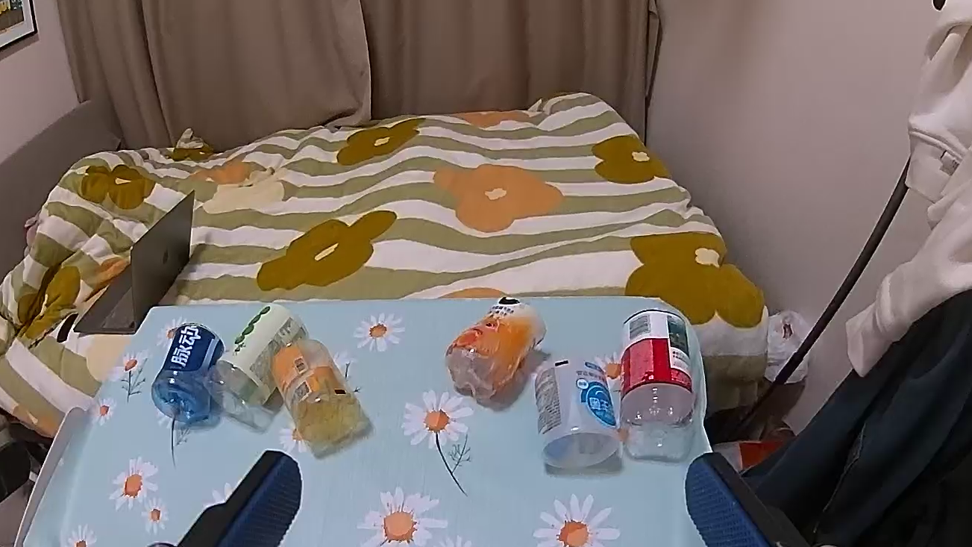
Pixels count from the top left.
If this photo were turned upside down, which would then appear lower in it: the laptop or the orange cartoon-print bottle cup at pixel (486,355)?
The laptop.
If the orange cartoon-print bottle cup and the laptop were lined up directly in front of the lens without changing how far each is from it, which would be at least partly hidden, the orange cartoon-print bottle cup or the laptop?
The laptop.
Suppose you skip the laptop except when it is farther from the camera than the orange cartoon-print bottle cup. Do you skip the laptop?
No.
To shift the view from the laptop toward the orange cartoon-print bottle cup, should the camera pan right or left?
Right.
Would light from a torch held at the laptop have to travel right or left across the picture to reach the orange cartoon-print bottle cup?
Right.
